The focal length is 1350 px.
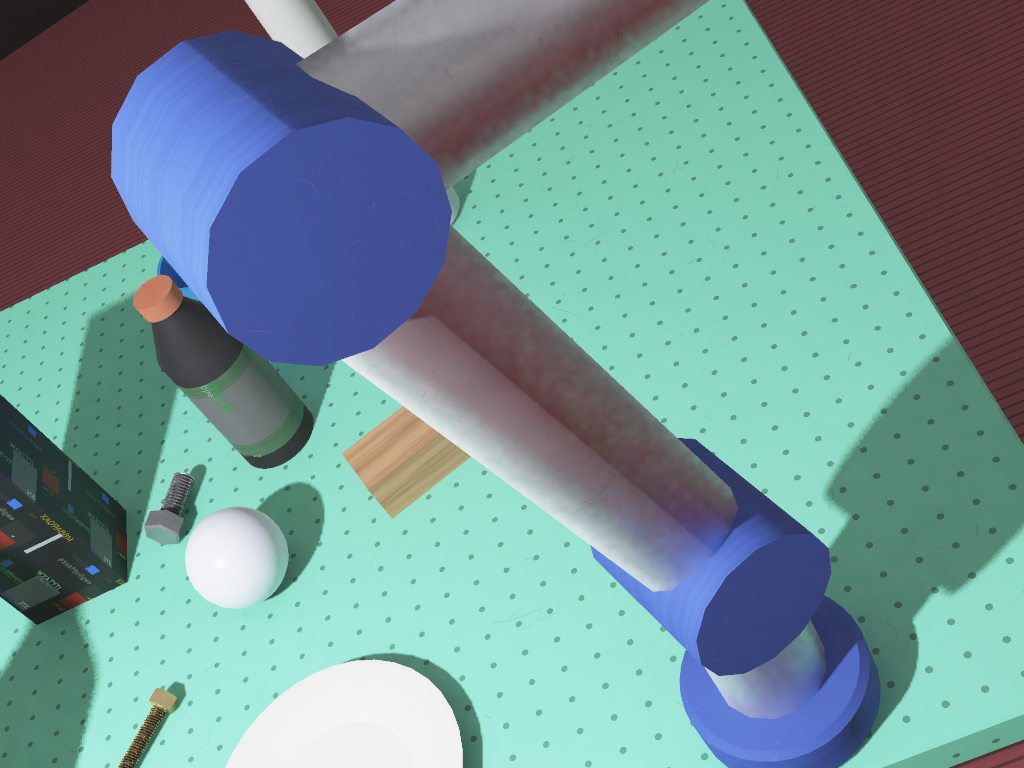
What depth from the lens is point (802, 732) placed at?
2.152ft

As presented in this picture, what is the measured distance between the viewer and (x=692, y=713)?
68.7cm

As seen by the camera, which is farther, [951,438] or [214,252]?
[951,438]

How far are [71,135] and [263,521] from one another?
2.155 meters

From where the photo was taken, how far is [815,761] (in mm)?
660

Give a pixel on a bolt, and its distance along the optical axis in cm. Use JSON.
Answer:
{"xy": [170, 512], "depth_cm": 96.1}

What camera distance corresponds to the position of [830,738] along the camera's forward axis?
652 millimetres

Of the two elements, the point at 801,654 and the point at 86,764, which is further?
the point at 86,764

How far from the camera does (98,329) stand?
118.2 centimetres

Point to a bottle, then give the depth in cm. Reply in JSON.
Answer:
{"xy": [224, 377], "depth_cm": 91.3}

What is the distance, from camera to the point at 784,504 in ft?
2.573

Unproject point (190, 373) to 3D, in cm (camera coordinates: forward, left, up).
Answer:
(90.3, 21.5, 0.7)

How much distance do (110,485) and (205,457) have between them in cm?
8.6

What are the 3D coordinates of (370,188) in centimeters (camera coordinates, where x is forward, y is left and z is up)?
(37.1, 3.9, 5.4)

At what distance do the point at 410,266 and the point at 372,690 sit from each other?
47.1cm

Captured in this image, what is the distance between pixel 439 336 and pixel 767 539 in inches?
7.96

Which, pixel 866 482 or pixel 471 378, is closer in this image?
pixel 471 378

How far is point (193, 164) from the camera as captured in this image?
36.6cm

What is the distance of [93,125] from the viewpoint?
2.793m
